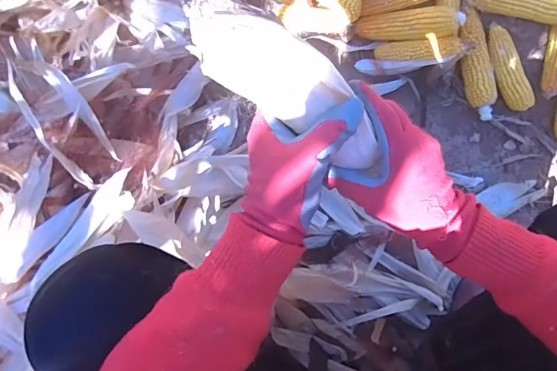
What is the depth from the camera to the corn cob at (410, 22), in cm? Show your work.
Opposite edges: (355, 30), (466, 18)
Real size across the view ~ 20.6 cm
Size in pixels = sqrt((466 - 355)**2 + (30 - 18)**2) = 112 px
Focal length ~ 400 px
Depth = focal length * real size / size in pixels = 400 * 20.6 / 112 = 73.6 cm
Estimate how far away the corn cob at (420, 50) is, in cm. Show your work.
Opposite edges: (373, 53), (468, 46)
Real size across the view ~ 17.8 cm
Size in pixels = sqrt((468 - 373)**2 + (53 - 46)**2) = 95 px
Depth = focal length * real size / size in pixels = 400 * 17.8 / 95 = 74.9 cm
